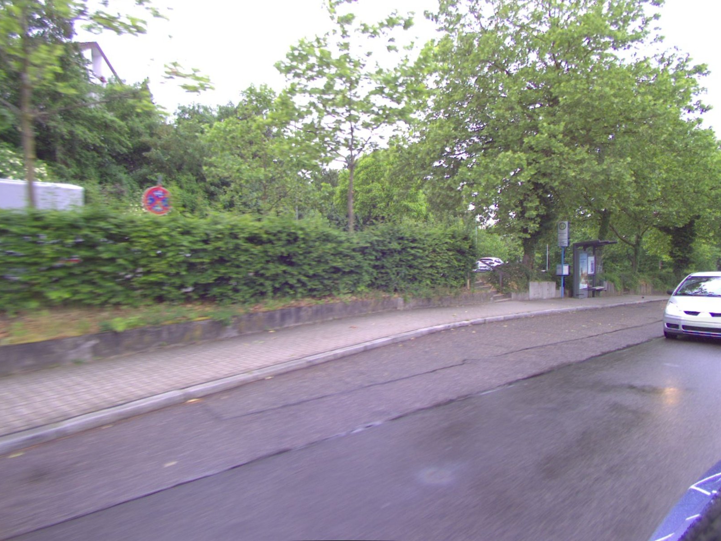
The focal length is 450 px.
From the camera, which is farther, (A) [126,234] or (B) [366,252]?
(B) [366,252]

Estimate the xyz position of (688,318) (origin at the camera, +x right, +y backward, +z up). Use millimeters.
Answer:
(7094, -9951, -990)

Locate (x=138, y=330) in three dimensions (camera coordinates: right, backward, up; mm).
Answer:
(-3314, -6583, -863)

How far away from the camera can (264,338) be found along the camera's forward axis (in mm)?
8003

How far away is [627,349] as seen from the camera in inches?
341

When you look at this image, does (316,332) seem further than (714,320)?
No

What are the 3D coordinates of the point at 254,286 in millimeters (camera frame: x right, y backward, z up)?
(-2221, -9269, -322)

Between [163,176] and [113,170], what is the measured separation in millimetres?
3363

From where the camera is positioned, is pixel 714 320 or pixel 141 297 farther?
pixel 714 320

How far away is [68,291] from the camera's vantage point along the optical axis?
670cm

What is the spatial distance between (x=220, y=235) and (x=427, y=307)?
705cm

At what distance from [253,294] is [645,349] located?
25.5 ft

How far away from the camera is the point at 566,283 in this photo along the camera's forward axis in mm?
23018

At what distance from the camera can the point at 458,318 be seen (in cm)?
1145

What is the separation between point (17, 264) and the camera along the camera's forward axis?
20.5ft

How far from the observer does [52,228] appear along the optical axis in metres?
6.62

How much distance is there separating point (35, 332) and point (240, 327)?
10.6 feet

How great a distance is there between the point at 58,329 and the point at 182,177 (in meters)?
31.0

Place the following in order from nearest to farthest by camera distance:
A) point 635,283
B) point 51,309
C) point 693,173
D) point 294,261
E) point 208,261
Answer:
point 51,309 → point 208,261 → point 294,261 → point 693,173 → point 635,283

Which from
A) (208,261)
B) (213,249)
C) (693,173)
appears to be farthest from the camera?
(693,173)

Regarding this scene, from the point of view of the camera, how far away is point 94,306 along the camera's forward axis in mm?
7139

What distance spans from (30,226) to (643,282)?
35.8 meters

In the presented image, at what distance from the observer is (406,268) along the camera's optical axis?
43.9 feet
